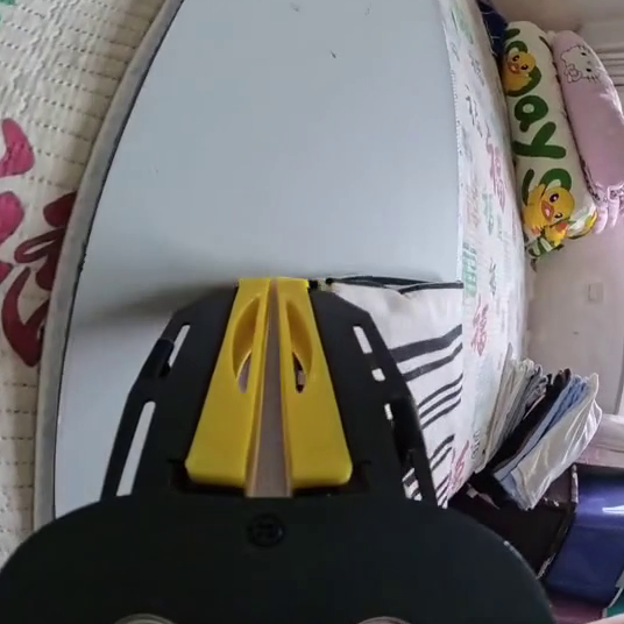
Can you tell if pixel (270, 69) is closer to the camera than pixel (28, 406)?
A: No
B: Yes
A
Has pixel (122, 214) got more than 8cm of space between it and the camera?
A: Yes
B: No
A
So how far away from us is pixel (219, 242) in this picture?
A: 15.7cm
B: 9.8cm
A
Where along the depth axis is pixel (11, 77), counting from the camera?
A: 13.1cm
B: 7.7cm
B
